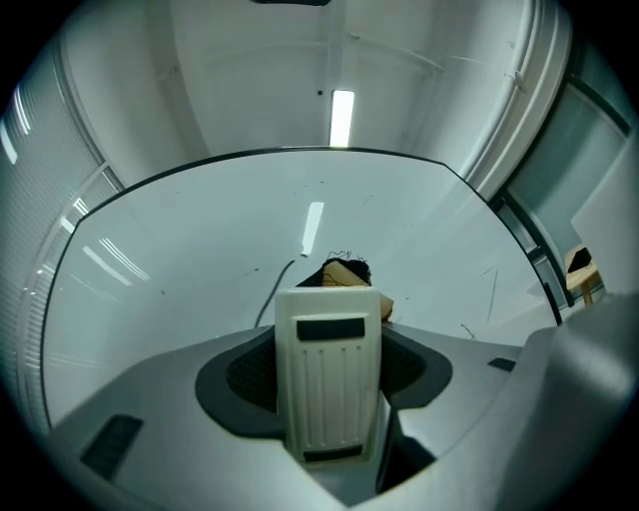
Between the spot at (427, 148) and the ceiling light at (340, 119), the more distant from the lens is the spot at (427, 148).
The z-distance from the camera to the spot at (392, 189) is 9.4in.
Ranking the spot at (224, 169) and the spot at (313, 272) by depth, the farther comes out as the spot at (224, 169).
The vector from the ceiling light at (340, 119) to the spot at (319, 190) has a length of 56.8in.
